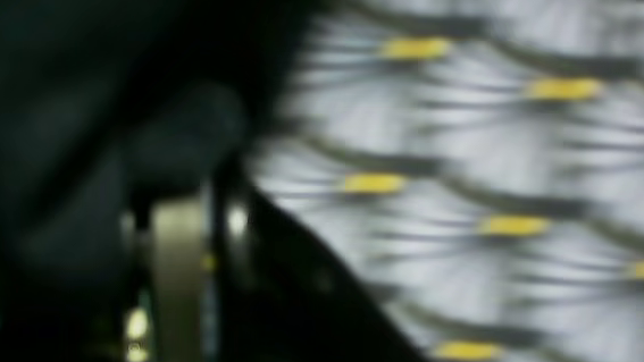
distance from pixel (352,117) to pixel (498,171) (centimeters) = 3.0
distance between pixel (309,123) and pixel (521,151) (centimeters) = 4.0
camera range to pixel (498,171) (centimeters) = 12.9
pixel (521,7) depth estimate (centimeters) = 12.7
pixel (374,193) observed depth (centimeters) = 12.9
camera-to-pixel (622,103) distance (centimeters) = 12.9
